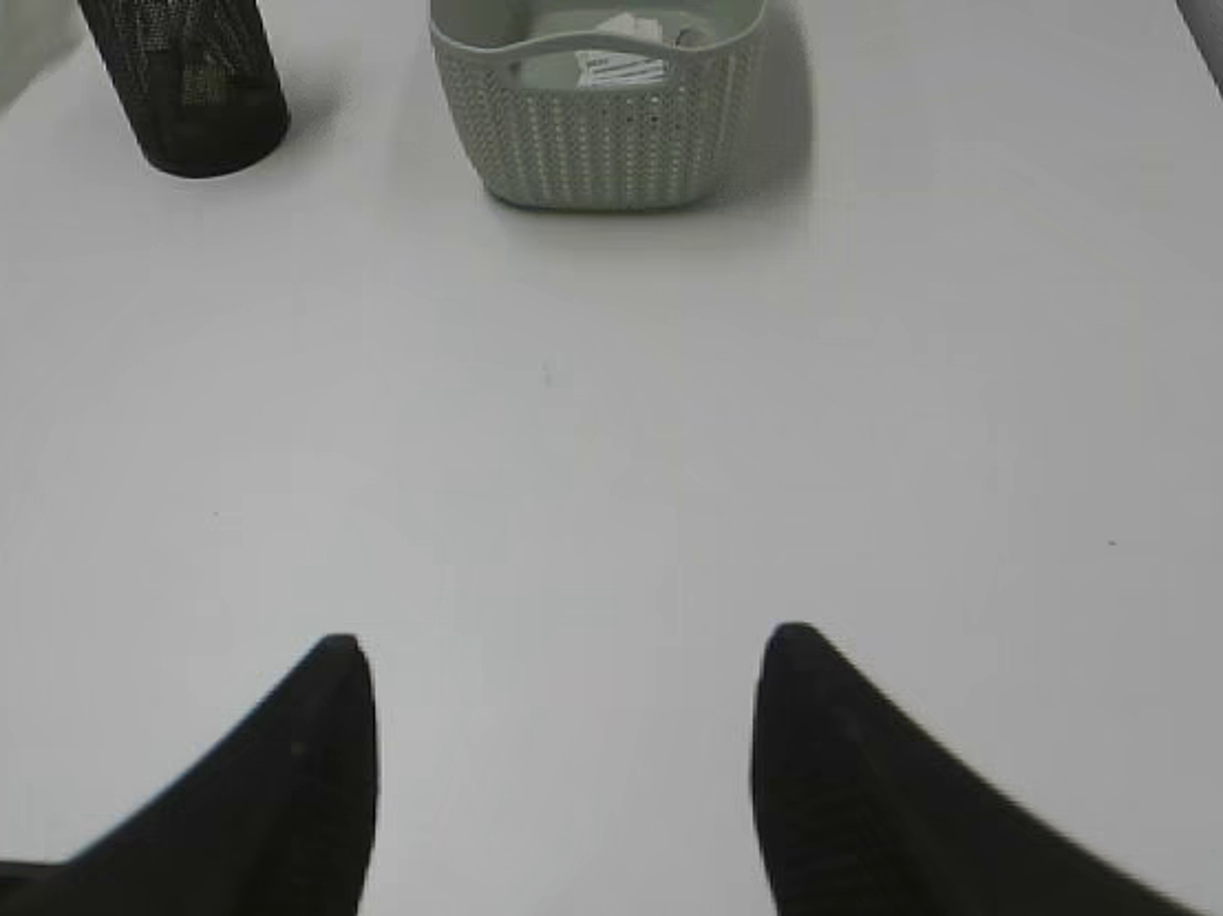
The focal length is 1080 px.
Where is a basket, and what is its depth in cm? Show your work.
Location: (552, 144)
Edges: (449, 104), (749, 104)
Size in pixels = 749 − 449 = 300 px
Actual size ≈ 13.4 cm
Distance = focal length × actual size ÷ size in pixels = 1080 × 13.4 ÷ 300 = 48.2 cm
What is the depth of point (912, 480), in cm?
41.8
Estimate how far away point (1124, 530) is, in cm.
40.0
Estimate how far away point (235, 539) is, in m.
0.418
